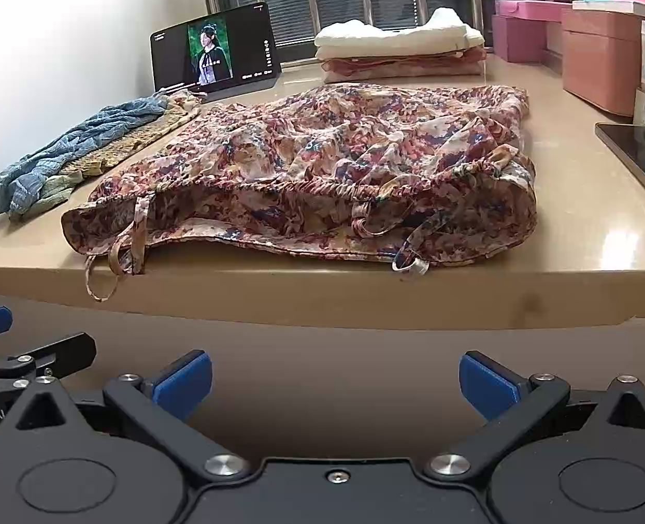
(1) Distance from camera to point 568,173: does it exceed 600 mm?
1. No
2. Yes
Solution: 1
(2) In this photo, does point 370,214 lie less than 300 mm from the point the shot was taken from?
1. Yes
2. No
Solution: 1
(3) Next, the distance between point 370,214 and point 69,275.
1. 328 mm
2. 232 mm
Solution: 2
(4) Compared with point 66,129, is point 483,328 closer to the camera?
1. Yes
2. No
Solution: 1
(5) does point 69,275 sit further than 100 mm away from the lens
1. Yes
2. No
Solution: 1
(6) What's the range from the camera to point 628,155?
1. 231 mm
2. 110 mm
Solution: 1
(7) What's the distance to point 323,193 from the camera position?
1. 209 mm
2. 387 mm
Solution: 1
